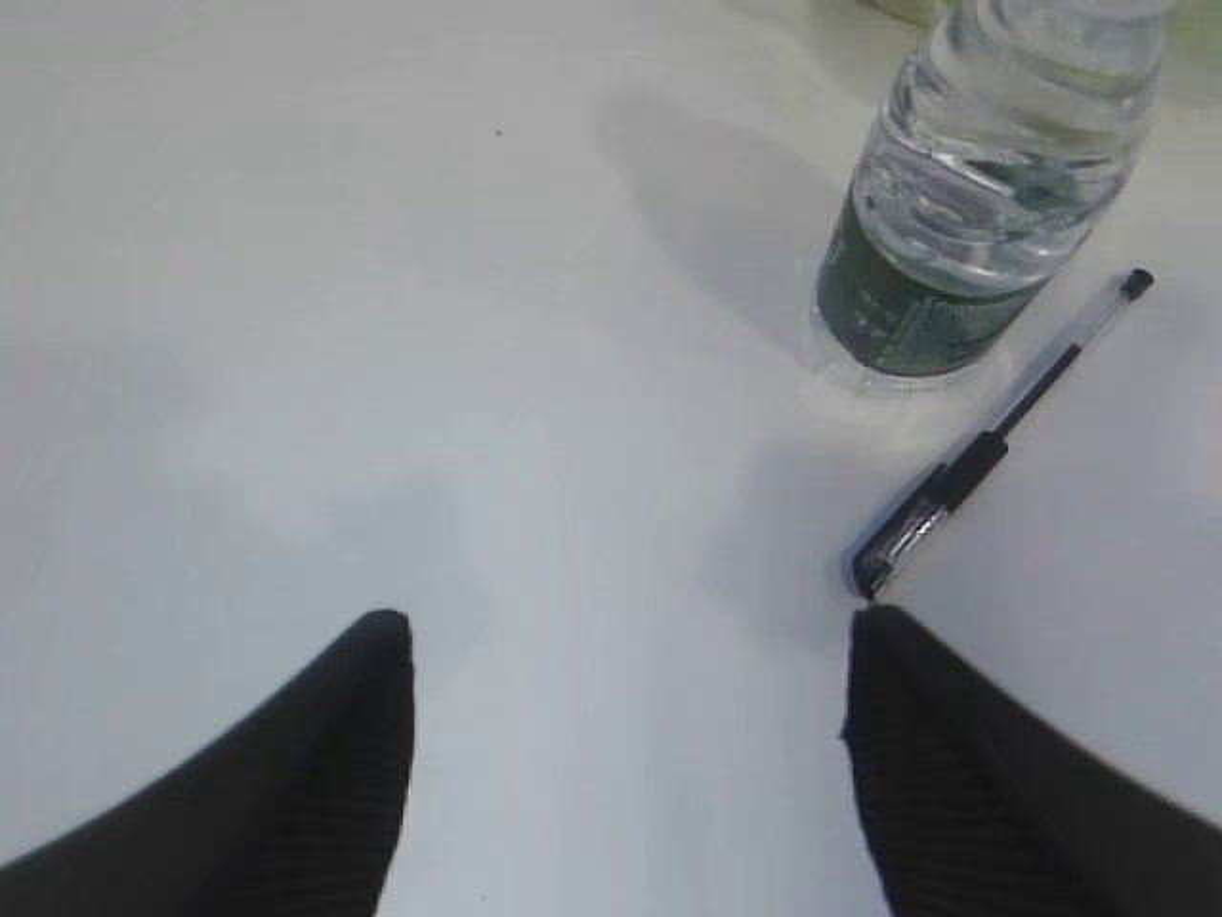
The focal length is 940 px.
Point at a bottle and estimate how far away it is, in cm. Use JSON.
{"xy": [1012, 125], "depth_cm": 19.6}
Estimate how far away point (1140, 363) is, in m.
0.319
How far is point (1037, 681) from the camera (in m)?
0.287
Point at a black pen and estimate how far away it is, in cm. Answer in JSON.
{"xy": [940, 495], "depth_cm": 30.0}
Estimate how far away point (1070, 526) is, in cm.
30.2
